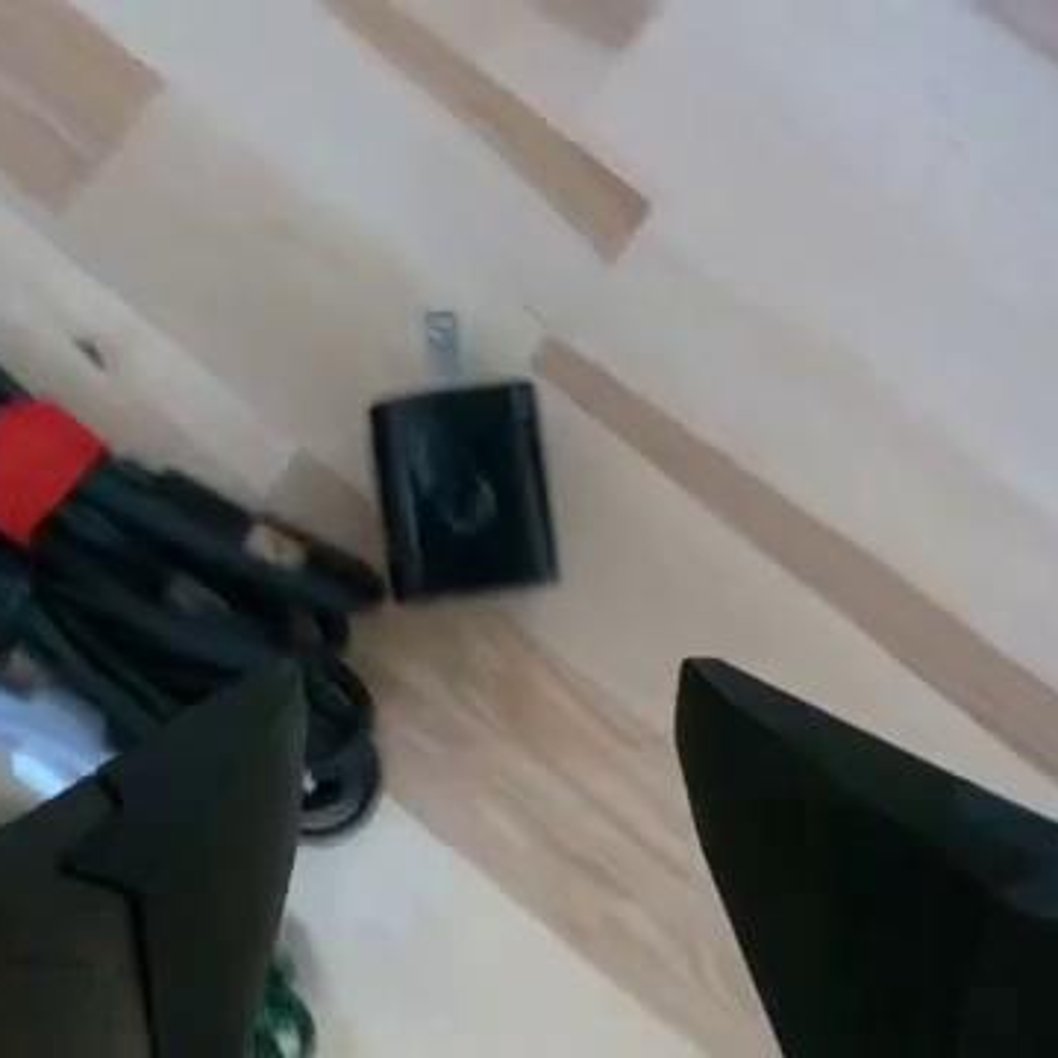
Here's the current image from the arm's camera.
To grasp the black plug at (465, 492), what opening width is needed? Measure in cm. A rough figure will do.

3

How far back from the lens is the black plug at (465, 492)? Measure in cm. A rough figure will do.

17

